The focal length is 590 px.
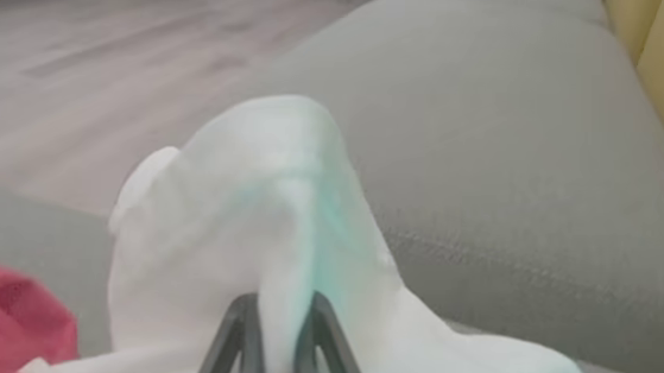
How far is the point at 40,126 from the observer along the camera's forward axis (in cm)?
140.9

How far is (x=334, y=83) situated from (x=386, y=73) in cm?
7.9

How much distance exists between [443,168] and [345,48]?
38.6 cm

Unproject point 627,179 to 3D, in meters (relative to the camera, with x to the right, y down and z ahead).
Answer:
(0.281, -0.004, 0.592)

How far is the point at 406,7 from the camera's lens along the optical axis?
124.2 cm

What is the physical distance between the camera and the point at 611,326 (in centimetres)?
45.3

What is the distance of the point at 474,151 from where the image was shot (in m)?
0.581

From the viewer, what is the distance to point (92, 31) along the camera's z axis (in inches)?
88.27

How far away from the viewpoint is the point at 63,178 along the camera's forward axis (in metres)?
1.185

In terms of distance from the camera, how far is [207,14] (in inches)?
106.58

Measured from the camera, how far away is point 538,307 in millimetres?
461

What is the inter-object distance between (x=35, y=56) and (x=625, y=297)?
1.937 metres

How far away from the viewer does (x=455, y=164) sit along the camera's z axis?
1.817 feet

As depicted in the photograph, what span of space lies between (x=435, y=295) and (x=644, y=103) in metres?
0.563

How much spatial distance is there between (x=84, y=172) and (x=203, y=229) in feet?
3.987

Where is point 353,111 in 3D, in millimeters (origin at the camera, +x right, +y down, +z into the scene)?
(21, -78, 638)

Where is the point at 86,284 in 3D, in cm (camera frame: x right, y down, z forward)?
(-13.5, 5.3, 30.8)
